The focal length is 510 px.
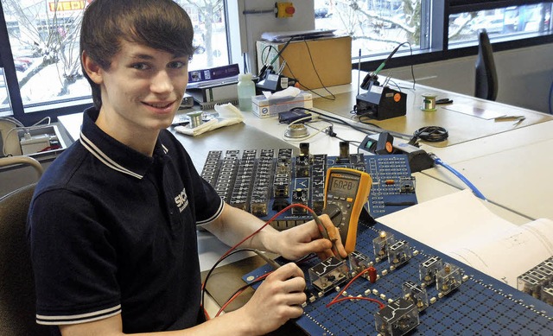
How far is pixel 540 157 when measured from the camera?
1643 mm

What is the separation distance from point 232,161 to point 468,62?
3.00m

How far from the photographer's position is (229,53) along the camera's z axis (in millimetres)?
3170

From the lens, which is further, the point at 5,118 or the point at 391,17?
the point at 391,17

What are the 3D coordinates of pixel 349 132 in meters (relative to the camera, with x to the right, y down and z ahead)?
(0.29, -0.14, 2.03)

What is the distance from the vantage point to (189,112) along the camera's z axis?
2.41 meters

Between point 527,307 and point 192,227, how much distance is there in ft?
2.19

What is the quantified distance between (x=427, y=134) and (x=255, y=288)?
111 centimetres

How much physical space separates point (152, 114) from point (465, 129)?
1421 millimetres

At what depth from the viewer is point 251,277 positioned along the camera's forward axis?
1.03 m

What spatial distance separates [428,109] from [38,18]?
2.03m

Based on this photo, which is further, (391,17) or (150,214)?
(391,17)

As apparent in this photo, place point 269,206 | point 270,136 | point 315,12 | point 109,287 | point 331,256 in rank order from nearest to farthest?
point 109,287, point 331,256, point 269,206, point 270,136, point 315,12

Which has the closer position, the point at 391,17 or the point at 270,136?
the point at 270,136

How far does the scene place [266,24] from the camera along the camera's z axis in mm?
3002

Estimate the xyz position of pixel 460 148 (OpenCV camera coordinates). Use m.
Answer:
(0.64, -0.07, 1.79)

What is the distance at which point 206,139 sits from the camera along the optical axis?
6.63 feet

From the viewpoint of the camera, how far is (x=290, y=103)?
7.70 feet

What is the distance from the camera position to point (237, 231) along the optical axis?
121cm

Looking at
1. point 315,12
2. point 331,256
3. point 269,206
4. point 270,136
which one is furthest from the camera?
point 315,12

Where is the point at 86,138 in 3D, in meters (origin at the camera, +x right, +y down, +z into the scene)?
(-0.34, -0.05, 0.91)

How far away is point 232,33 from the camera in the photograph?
307 centimetres

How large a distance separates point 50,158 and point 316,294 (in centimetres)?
162
